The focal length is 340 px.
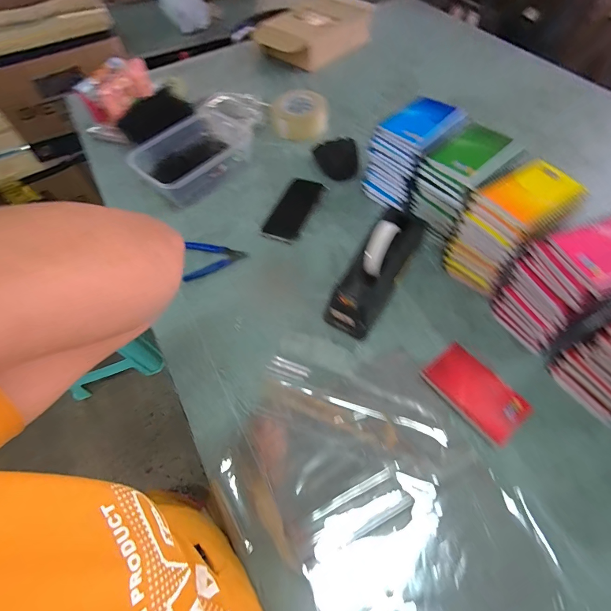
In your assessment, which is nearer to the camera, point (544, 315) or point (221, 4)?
point (544, 315)

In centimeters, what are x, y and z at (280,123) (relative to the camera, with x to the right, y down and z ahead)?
(-5.8, -42.5, 79.3)

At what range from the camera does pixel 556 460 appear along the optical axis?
436mm

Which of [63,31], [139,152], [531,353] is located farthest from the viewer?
[63,31]

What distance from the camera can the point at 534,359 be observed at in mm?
508

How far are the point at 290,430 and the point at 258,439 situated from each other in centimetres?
4.5

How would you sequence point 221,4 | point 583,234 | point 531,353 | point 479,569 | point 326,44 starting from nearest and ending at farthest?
point 479,569, point 583,234, point 531,353, point 326,44, point 221,4

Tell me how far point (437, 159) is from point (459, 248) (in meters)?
0.15

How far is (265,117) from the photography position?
0.86 m

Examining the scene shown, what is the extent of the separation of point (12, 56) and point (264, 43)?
0.87 meters

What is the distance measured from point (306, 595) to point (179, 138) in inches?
33.71

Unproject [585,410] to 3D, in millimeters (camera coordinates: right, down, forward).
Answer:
(385, 144, 467)

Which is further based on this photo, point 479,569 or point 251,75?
point 251,75

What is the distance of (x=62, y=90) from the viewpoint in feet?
4.32

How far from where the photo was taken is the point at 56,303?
147 mm

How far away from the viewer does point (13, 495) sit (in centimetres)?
18.0

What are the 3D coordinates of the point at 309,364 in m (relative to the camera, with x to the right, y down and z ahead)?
(0.006, 0.088, 0.506)

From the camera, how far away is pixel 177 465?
4.133 feet

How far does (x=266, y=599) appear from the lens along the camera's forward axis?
38.7cm

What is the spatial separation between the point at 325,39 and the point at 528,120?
652 mm

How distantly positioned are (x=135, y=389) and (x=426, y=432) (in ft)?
4.31

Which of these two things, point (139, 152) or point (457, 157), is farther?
point (139, 152)

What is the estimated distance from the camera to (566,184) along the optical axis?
50.5 centimetres
